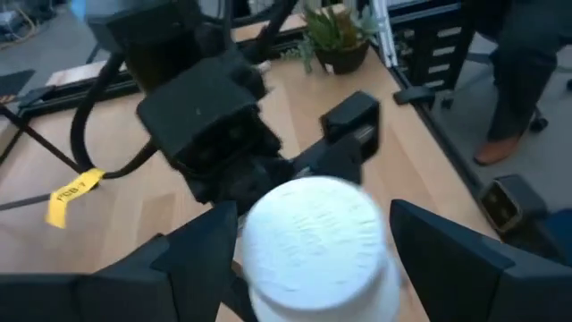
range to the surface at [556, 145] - 109.5 centimeters
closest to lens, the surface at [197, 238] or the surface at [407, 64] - the surface at [197, 238]
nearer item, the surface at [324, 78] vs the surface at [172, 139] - the surface at [172, 139]
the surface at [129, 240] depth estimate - 37.6 centimeters
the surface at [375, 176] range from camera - 37.2 centimeters
